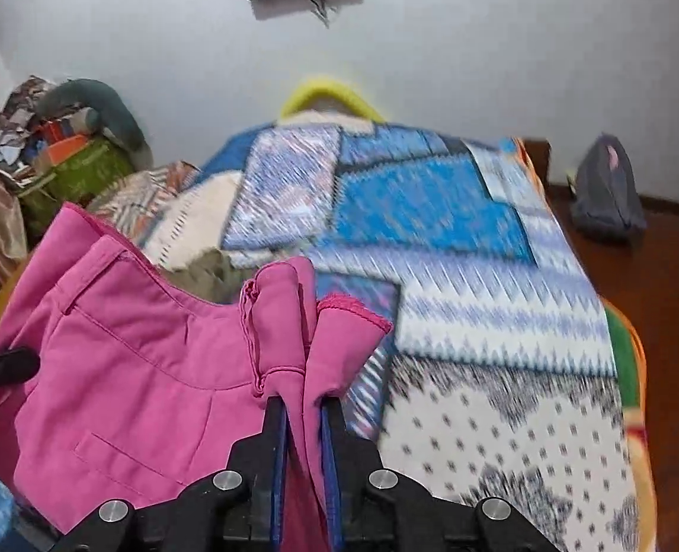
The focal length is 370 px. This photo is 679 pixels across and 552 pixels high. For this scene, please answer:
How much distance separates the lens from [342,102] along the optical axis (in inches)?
53.20

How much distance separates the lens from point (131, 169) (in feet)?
5.226

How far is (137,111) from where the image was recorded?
56.51 inches

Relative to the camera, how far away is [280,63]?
1.281 m

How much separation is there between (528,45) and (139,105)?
5.548 feet

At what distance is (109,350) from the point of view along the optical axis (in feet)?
0.517

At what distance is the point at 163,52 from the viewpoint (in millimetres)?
1248

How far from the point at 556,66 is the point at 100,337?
1.621 metres

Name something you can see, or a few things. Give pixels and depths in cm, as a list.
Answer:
- blurred patchwork bedspread (457,260): 35.7 cm

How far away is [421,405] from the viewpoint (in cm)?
27.4

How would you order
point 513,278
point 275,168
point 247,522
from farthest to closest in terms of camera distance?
point 275,168 → point 513,278 → point 247,522

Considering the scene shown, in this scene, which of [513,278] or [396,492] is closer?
[396,492]

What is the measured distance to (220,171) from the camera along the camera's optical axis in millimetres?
670

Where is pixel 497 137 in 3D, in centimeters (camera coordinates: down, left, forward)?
(-58.9, -66.6, 135.9)

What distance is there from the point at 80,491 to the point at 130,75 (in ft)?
5.905

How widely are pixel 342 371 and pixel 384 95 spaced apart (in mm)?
1441

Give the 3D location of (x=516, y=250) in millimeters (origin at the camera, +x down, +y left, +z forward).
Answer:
(-32, -191, 363)

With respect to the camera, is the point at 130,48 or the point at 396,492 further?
the point at 130,48
